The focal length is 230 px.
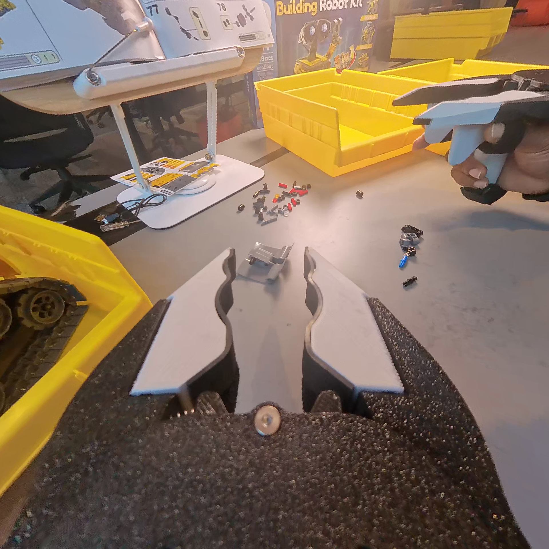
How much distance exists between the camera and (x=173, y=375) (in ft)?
0.21

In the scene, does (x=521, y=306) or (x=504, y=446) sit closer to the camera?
(x=504, y=446)

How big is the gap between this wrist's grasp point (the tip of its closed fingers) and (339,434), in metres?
0.12

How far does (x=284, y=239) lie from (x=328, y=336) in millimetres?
232

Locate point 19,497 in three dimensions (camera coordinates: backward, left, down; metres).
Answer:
(-0.145, 0.161, 0.141)

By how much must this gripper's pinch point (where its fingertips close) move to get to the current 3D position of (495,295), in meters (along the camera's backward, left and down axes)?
(-0.071, -0.214, 0.035)

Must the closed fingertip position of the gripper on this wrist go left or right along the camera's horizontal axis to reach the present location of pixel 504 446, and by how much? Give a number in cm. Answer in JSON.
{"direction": "right", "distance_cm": 14.8}

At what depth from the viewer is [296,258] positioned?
0.28 m

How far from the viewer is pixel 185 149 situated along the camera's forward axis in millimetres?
2151

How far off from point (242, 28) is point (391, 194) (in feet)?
1.02

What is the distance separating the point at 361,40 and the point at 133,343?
2.566ft

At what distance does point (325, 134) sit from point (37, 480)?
0.47m

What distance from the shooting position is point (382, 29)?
79.1 centimetres

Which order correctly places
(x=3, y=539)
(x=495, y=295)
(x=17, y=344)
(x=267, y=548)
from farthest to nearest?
(x=495, y=295), (x=17, y=344), (x=3, y=539), (x=267, y=548)

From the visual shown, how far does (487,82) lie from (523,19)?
3.25 meters

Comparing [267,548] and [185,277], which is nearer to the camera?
[267,548]

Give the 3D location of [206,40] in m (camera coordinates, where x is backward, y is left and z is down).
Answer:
(-0.284, 0.084, -0.289)

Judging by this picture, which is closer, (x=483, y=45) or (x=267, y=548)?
(x=267, y=548)

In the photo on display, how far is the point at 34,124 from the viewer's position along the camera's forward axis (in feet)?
5.00

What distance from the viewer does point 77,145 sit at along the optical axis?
1466 millimetres

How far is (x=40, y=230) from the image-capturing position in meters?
0.18

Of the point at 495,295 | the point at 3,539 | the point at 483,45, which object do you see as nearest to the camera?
the point at 3,539

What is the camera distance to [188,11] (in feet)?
0.88

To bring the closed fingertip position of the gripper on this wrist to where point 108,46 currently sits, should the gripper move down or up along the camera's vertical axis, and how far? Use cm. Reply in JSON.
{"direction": "up", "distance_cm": 20.7}

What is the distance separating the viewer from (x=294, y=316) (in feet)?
0.73

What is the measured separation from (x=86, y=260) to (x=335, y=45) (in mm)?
689

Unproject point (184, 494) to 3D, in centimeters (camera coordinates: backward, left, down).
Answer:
(-4.2, 1.6, 4.0)
